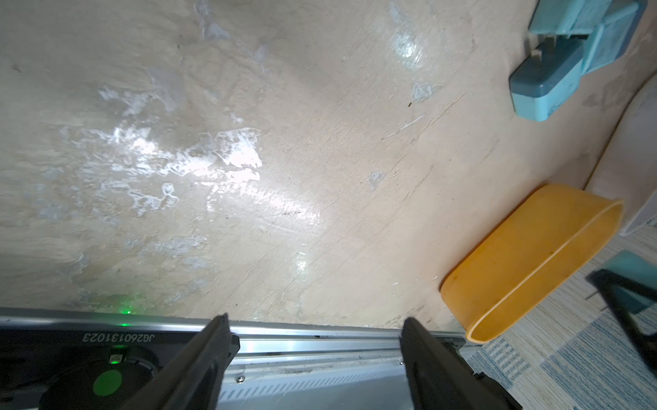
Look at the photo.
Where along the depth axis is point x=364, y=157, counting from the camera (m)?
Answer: It's 0.175 m away.
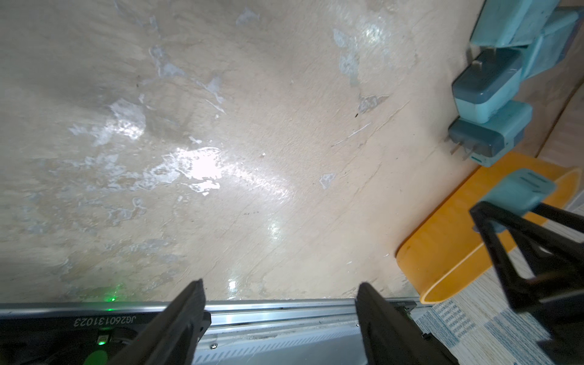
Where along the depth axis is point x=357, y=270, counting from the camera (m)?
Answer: It's 0.313 m away.
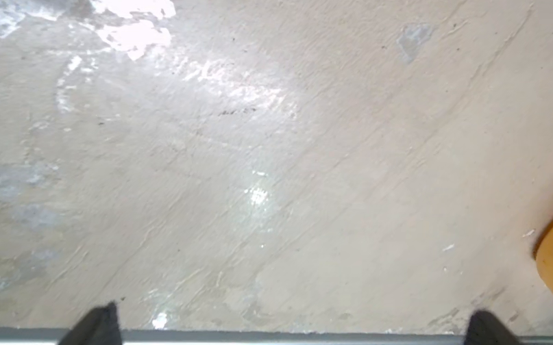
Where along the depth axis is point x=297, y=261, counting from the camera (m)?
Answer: It's 0.246 m away.
